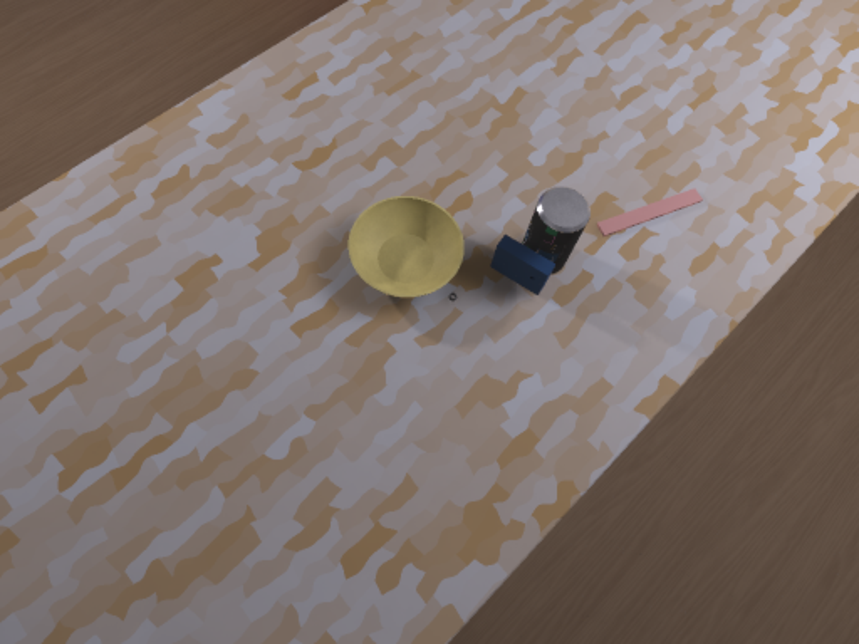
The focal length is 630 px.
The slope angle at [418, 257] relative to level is 0°.
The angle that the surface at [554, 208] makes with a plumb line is 90°.
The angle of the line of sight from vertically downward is 23°.
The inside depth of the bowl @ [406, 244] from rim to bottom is 37 mm.
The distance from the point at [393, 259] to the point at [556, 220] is 230 mm.
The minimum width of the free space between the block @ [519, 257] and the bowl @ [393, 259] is 40 mm.
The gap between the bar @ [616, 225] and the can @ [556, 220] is 64 mm.
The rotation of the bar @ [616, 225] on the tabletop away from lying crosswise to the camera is 23°.
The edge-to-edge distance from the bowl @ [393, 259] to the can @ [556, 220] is 82 mm.
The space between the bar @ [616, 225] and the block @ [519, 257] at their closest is 120 mm.
